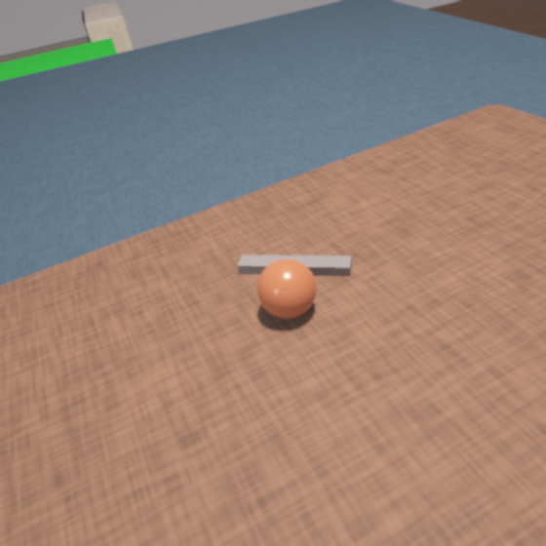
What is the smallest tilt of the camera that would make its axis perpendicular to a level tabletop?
Approximately 52°.
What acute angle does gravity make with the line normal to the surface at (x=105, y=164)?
Approximately 0°.
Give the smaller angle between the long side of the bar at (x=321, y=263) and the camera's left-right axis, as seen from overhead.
Approximately 12°.
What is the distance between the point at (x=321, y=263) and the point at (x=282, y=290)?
Approximately 2.7 inches.
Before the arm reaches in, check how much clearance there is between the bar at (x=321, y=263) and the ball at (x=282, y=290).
Approximately 0.9 inches.
